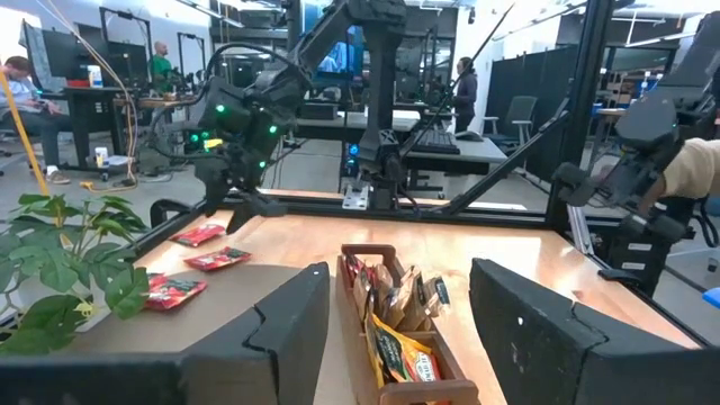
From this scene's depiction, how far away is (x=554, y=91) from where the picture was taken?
132.78 inches

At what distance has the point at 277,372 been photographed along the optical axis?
0.061 metres

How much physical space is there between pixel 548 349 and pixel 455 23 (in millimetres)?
4549

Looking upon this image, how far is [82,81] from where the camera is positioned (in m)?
3.661

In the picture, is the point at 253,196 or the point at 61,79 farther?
the point at 61,79

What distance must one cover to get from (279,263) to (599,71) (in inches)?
25.75

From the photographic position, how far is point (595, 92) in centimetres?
66.6

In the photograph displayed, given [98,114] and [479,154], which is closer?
[479,154]

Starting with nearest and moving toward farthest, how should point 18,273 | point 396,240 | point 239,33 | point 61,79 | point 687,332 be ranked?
1. point 18,273
2. point 687,332
3. point 396,240
4. point 61,79
5. point 239,33

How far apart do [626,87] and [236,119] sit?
186.13 inches

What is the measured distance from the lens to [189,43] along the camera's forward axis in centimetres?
435.2

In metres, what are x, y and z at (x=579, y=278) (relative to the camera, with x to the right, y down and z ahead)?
(0.329, 0.109, 0.549)

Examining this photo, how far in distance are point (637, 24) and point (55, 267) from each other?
531.1cm

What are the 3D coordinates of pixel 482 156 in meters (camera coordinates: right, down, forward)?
(0.377, -0.157, 1.154)

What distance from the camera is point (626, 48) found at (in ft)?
13.144

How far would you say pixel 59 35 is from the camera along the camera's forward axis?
3.502 m

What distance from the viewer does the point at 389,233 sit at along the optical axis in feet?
2.261
